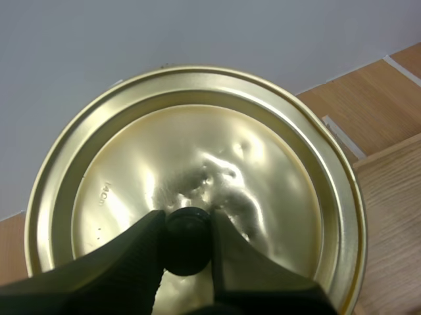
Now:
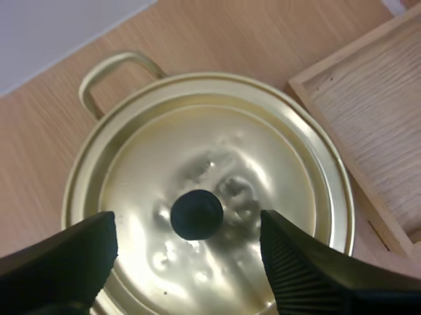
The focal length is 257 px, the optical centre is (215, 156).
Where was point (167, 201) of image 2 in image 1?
hidden
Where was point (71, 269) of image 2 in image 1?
on the gripper
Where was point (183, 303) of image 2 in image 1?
out of view
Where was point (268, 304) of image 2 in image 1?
out of view
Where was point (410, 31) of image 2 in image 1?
[369, 171]
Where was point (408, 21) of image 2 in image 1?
[364, 166]
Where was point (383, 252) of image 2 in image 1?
out of view
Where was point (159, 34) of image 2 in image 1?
hidden
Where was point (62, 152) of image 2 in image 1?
hidden
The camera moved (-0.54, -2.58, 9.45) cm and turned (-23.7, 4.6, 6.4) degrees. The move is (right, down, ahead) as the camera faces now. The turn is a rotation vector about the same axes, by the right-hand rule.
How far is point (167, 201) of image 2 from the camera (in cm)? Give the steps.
Match in image 1: hidden, so can't triangulate
Estimated depth ~ 15.2 cm
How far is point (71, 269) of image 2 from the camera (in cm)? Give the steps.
Match in image 1: it moves with the camera, so can't triangulate
Estimated depth ~ 8.1 cm
